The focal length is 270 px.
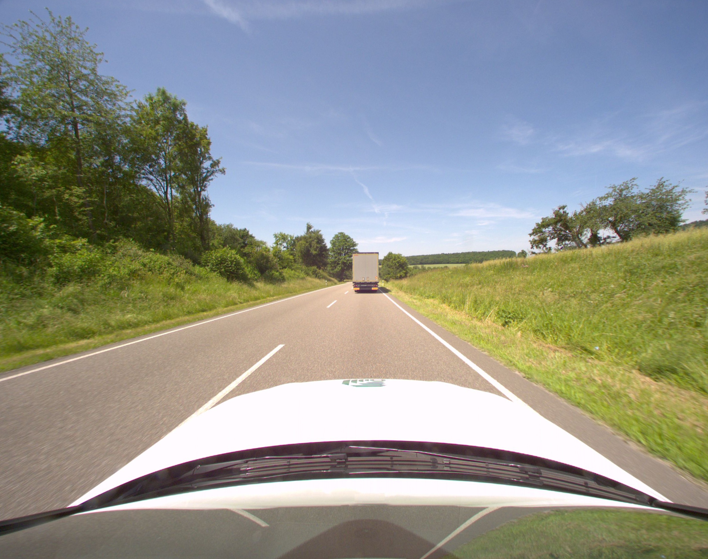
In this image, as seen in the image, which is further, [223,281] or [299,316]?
[223,281]

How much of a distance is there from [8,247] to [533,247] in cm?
5105

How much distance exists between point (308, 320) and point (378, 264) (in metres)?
16.1

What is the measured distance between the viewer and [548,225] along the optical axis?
3777cm

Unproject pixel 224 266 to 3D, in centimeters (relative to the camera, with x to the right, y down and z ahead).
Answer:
(-1098, -108, 2309)

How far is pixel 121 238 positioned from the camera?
19696mm

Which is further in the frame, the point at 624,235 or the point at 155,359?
the point at 624,235

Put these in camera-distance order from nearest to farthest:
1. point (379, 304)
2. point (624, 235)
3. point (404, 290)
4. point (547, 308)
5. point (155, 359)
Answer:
point (155, 359)
point (547, 308)
point (379, 304)
point (404, 290)
point (624, 235)

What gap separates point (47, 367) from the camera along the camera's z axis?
4877mm

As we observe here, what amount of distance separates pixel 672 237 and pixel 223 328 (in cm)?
1700

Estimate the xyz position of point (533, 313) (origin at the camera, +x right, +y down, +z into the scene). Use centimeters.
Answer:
(488, 92, 717)

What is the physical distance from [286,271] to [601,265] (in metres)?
42.2

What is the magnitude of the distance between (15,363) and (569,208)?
1848 inches

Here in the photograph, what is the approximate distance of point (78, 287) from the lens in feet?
36.8

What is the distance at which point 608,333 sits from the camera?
17.0 ft

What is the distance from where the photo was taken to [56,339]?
7.20m

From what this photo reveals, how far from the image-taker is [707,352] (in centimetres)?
403

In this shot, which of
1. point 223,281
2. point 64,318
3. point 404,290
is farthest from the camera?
point 404,290

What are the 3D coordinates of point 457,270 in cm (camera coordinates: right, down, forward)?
(1060, -91, 2705)

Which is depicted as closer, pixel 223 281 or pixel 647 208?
pixel 223 281

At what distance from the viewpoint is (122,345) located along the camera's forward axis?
6.43 m

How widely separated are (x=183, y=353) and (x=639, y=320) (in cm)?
966

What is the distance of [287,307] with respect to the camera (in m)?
14.1
